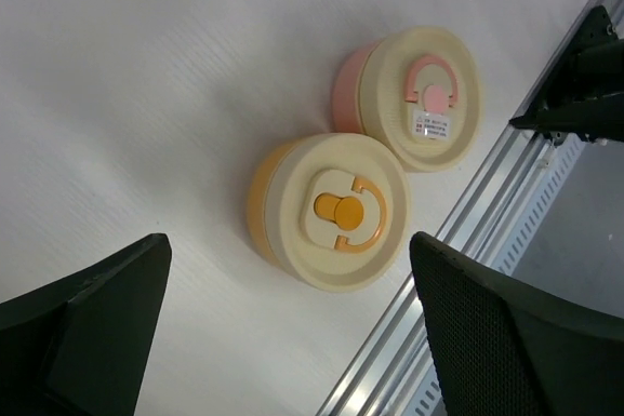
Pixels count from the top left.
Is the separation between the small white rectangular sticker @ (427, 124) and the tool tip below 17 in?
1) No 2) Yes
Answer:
2) Yes
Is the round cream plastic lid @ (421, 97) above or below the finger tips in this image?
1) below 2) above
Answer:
2) above
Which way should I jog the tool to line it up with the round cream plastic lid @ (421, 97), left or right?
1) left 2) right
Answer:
2) right
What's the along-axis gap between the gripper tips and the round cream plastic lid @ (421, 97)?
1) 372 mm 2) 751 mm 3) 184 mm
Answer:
3) 184 mm
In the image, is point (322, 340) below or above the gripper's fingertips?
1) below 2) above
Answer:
1) below
